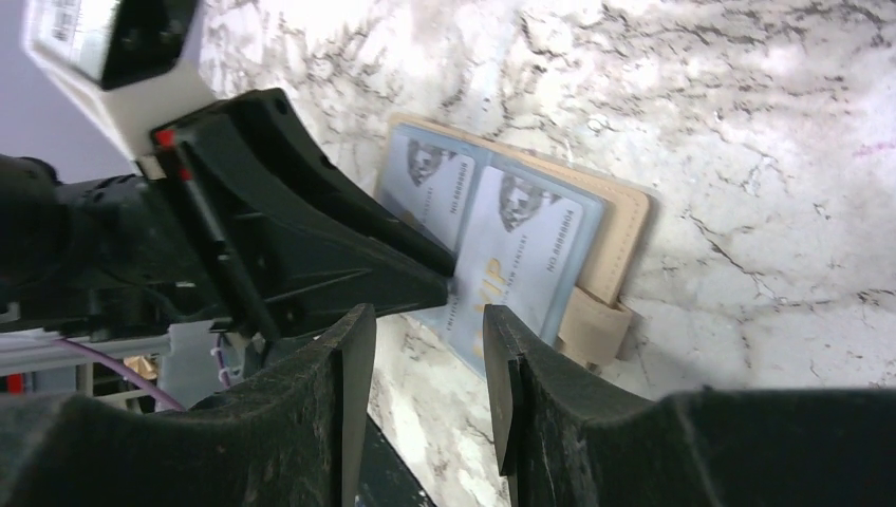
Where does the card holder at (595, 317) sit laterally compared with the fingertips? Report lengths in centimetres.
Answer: Right by 6.0 cm
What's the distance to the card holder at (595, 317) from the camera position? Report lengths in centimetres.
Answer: 16.8 cm
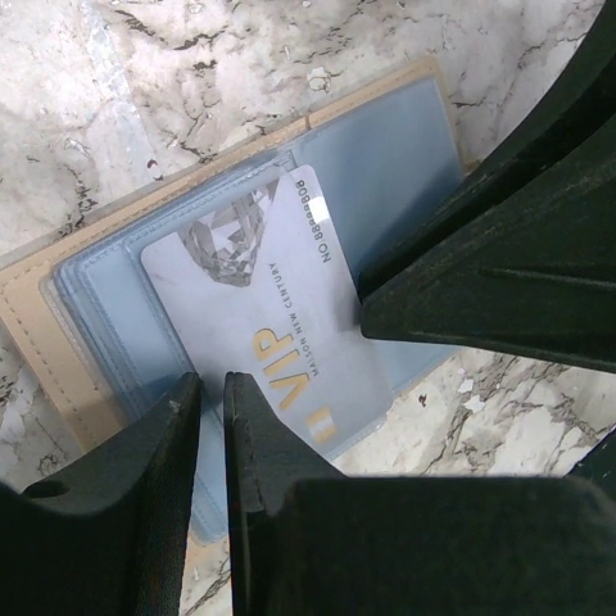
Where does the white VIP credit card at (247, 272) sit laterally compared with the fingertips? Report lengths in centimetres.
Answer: Right by 1.0 cm
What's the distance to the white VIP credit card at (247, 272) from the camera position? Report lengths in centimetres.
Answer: 15.3 cm
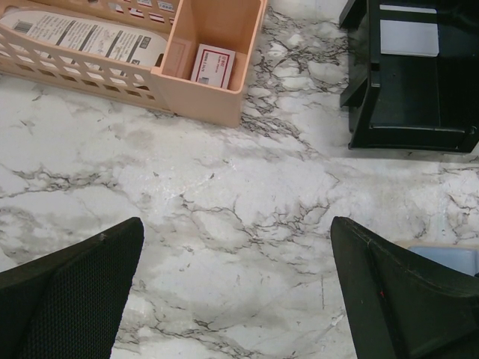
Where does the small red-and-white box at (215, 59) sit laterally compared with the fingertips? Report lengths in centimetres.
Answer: Left by 2.8 cm
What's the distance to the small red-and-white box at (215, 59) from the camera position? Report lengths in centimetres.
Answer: 32.1 cm
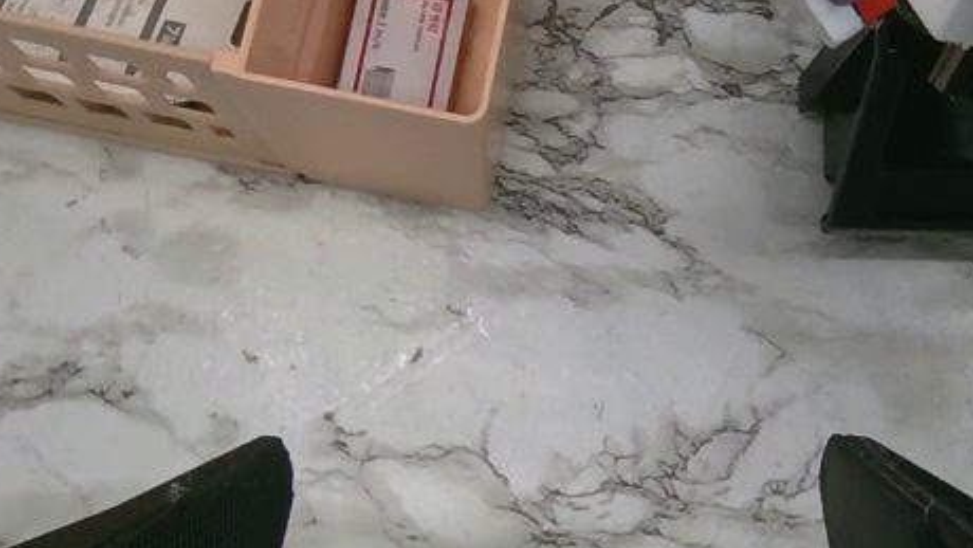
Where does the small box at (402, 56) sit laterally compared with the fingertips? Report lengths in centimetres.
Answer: Left by 5.8 cm
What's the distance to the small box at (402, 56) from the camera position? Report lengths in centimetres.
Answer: 30.8 cm
